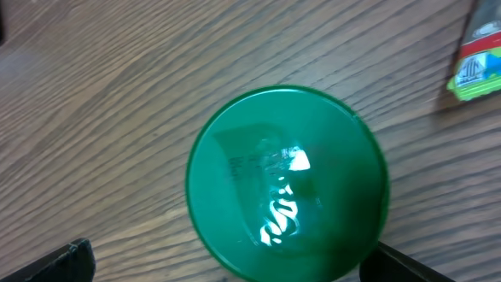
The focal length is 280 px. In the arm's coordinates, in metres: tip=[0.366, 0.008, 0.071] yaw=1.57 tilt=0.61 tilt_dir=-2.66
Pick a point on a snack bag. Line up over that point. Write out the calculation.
Snack bag: at (475, 81)
Going straight down, the gripper lands at: (224, 254)
Gap right in the picture ≈ 0.094 m
Gap up in the picture ≈ 0.066 m
Picture right, in the arm's axes = (cos(yaw), sin(yaw)) = (cos(1.57), sin(1.57)) = (0.001, 1.000)
Picture up, in the arm's axes = (-sin(yaw), cos(yaw)) = (-1.000, 0.001)
Move = gap right × picture right + gap up × picture up = 0.094 × (0.001, 1.000) + 0.066 × (-1.000, 0.001) = (-0.066, 0.094) m
Goal = tip + move = (0.366, 0.008) + (-0.066, 0.094) = (0.300, 0.102) m
Length of the move = √((-0.066)² + 0.094²) = 0.115 m
Lined up before the move (within 0.02 m)? 0.115 ≥ 0.02, so no
